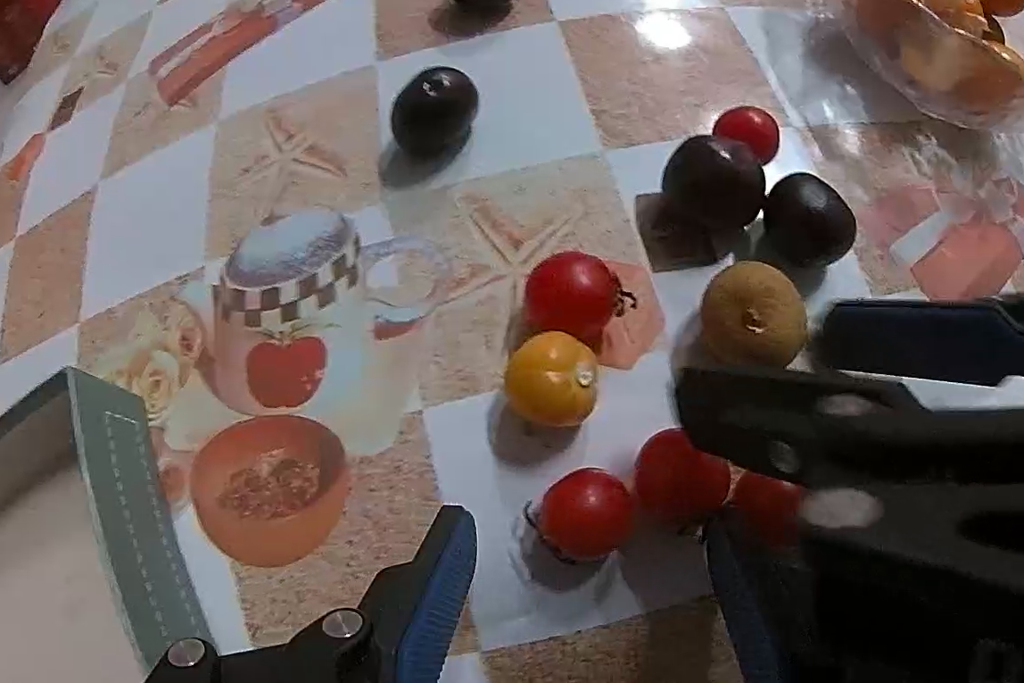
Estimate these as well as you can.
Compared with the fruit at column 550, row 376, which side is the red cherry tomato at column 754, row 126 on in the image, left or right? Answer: Right
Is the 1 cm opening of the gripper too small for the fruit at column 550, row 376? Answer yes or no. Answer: Yes
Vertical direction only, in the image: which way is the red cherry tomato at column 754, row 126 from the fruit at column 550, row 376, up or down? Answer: Up
